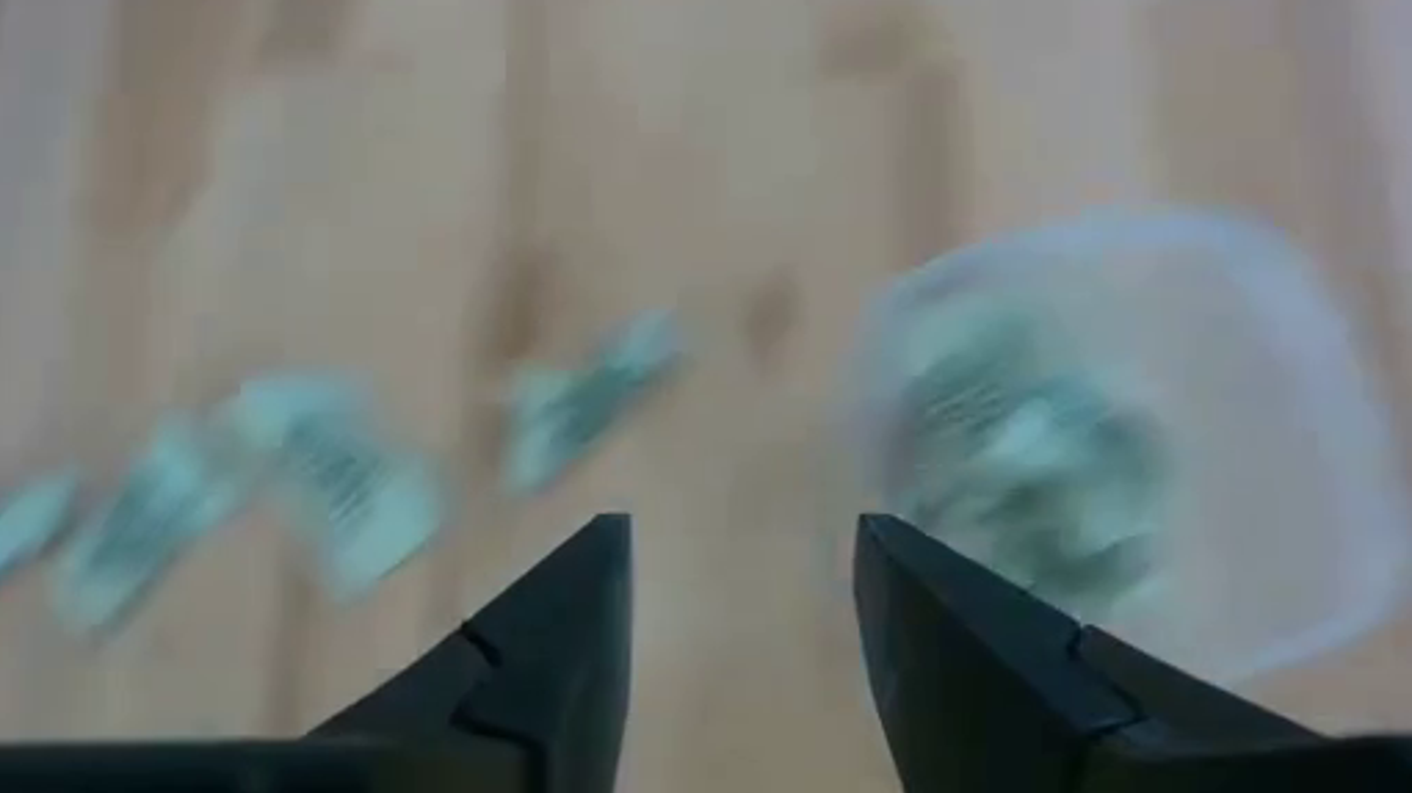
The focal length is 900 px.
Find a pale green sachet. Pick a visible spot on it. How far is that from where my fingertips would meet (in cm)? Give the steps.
Where the fingertips would meet: at (760, 561), depth ≈ 10.9 cm
Pale green sachet: at (360, 495), depth ≈ 22.5 cm
Ahead = object depth − fingertip depth = 22.5 − 10.9 = 11.6 cm
Right of the fingertips ≈ -8.9 cm
Down from the fingertips ≈ 0.4 cm
Distance = √(ahead² + right² + down²) = √(11.6² + (-8.9)² + 0.4²) = 14.6 cm
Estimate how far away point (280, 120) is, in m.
0.266
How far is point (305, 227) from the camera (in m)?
0.255
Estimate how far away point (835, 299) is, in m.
0.226
